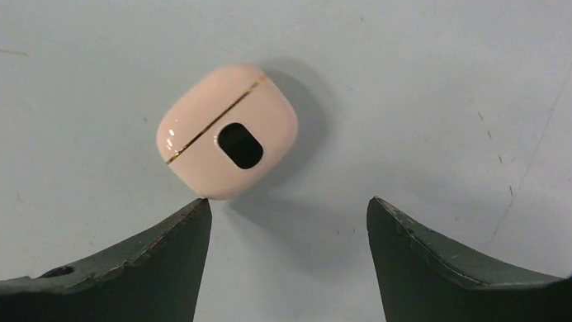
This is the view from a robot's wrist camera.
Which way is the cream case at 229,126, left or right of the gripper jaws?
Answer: left
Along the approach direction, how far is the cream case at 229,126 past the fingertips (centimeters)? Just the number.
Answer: 1.3
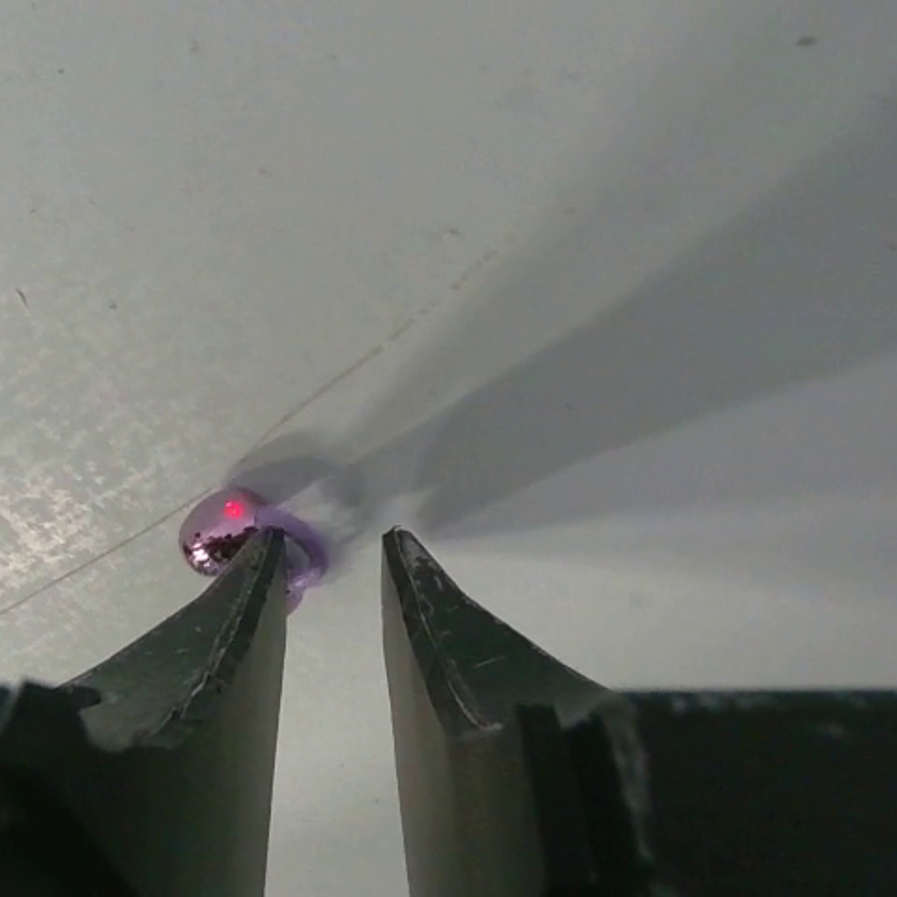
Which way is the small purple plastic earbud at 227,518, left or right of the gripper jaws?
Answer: left
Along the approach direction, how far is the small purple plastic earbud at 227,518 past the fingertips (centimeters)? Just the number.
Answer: 1.0
